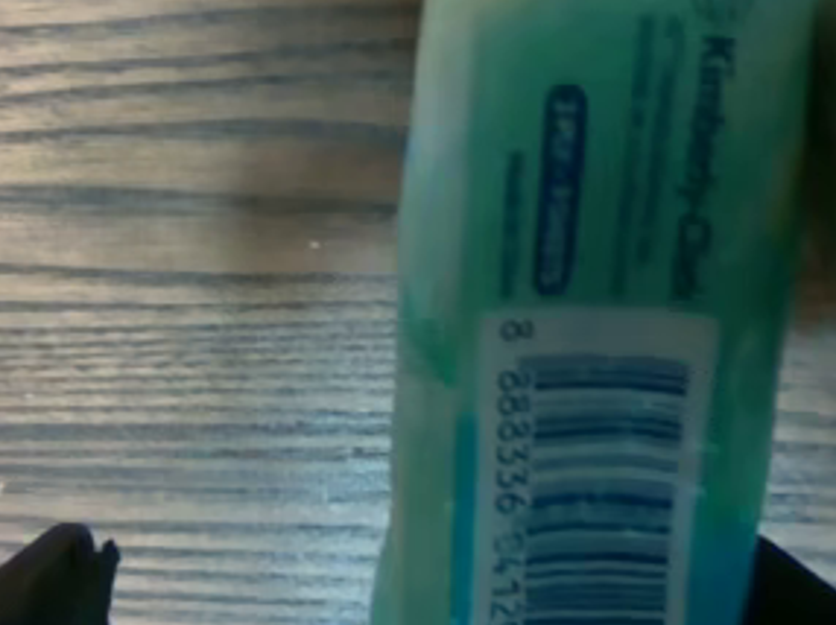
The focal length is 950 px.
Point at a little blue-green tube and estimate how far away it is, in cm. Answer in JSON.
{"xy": [609, 106], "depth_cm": 5.9}
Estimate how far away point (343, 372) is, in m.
0.12
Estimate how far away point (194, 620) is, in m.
0.14
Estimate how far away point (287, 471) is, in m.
0.13
